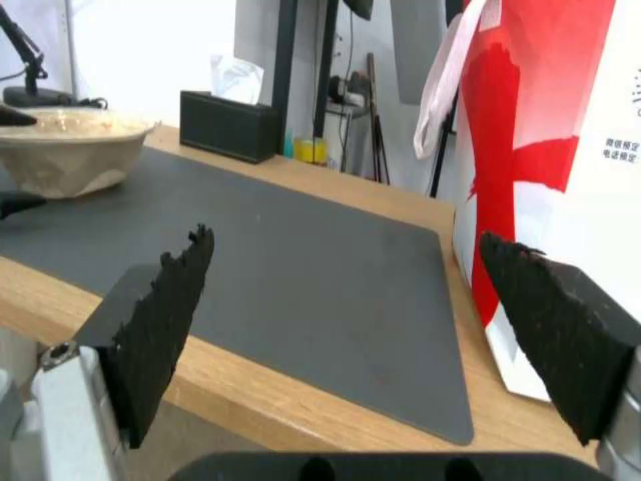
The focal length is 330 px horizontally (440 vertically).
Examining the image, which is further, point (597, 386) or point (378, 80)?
point (378, 80)

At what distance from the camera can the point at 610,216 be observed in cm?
22.8

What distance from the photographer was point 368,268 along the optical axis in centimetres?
42.8

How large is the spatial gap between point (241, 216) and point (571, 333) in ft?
1.483

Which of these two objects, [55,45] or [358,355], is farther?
[55,45]

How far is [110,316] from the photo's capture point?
3.12 inches

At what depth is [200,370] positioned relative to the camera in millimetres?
256

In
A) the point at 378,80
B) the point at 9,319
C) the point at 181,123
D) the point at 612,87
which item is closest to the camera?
the point at 612,87

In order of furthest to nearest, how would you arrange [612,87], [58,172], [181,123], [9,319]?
1. [181,123]
2. [58,172]
3. [9,319]
4. [612,87]

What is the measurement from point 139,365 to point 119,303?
13mm

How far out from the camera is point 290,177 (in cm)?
71.6

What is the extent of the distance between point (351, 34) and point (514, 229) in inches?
105.67

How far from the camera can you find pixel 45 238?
353mm

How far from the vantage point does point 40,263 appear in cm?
32.1

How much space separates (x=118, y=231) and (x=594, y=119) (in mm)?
476

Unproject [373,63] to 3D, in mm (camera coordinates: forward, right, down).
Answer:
(2731, 440, -1135)

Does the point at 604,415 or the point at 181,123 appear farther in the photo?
the point at 181,123

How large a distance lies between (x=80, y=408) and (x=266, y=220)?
443 millimetres

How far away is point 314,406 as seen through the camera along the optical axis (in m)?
0.243

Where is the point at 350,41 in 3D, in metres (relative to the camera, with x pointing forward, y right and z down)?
(2.648, 0.240, -1.234)

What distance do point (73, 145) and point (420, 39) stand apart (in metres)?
1.696

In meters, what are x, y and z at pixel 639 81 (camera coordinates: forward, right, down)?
(0.207, 0.207, -0.078)

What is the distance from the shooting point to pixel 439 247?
531mm
